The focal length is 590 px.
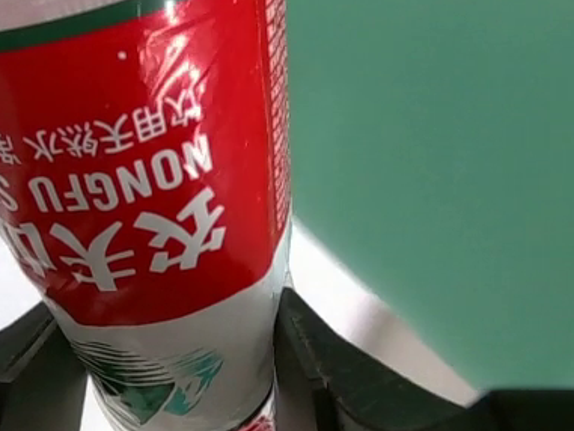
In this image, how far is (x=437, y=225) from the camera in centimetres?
24.3

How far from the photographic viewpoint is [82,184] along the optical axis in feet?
0.246

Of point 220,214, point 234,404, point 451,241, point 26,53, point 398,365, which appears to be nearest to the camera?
point 26,53

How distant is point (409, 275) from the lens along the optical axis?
25.9cm

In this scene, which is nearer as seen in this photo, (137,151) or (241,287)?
(137,151)

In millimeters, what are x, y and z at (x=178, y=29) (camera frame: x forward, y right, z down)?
(68, -13, -22)

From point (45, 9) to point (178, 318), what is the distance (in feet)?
0.177

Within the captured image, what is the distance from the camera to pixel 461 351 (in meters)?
0.250

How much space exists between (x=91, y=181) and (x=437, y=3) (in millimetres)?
191

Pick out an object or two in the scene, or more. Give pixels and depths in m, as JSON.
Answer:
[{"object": "red-labelled bottle", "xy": [122, 131], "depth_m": 0.072}]

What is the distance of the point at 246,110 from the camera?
82mm

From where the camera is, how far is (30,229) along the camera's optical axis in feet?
0.267

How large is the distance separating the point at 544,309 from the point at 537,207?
36mm

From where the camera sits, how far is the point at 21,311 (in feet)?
1.171

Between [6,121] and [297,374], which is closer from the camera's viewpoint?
[6,121]

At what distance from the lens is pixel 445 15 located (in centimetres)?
22.9

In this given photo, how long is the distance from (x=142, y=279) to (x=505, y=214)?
16.6 cm

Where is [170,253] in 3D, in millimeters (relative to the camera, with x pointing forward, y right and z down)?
(87, -17, 6)
